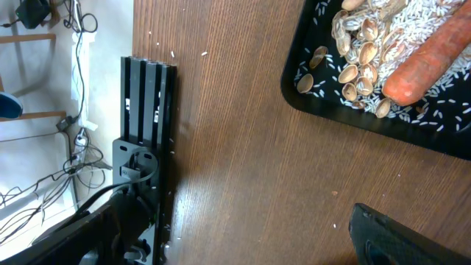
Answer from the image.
Query: Please say if the small black container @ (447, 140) is on the left or right of the tool.
[A] right
[B] left
Result: A
Query: Along the approach axis only, how far from the fingertips to the small black container?
[A] 12.4 cm
[B] 23.7 cm
Result: A
